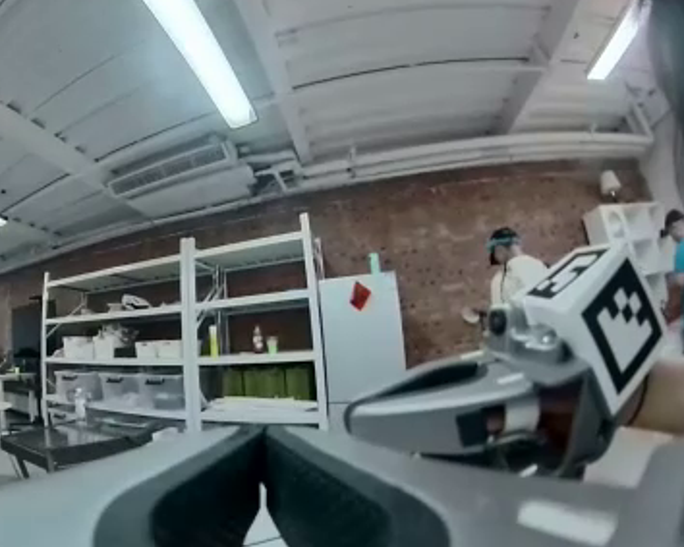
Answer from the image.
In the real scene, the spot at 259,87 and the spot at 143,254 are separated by 224.5 cm, point to point.
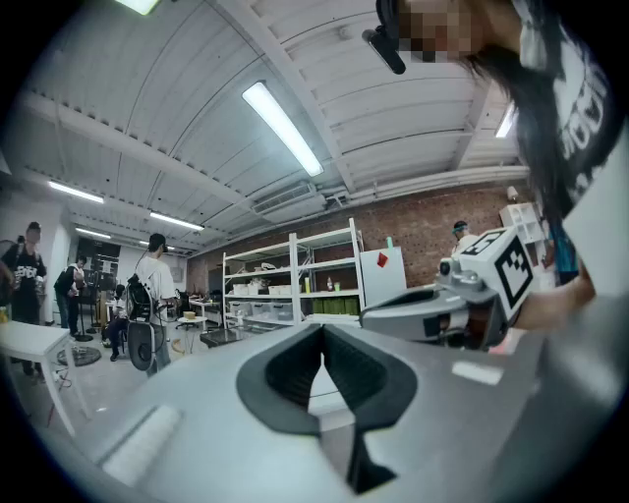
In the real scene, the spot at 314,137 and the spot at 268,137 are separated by 58.6 cm, point to point.
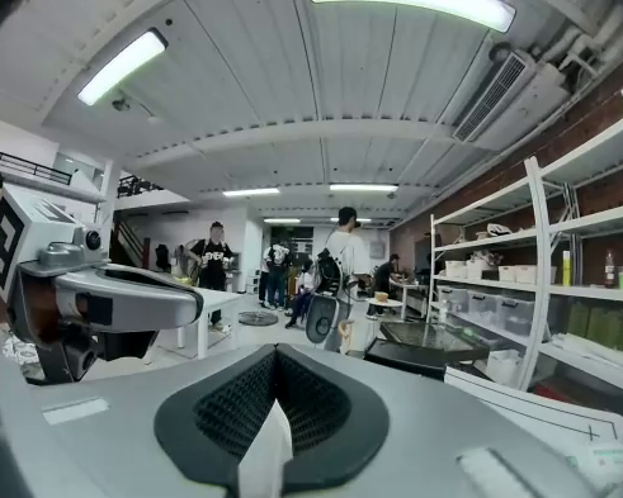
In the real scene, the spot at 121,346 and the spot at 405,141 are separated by 334.6 cm, point to point.
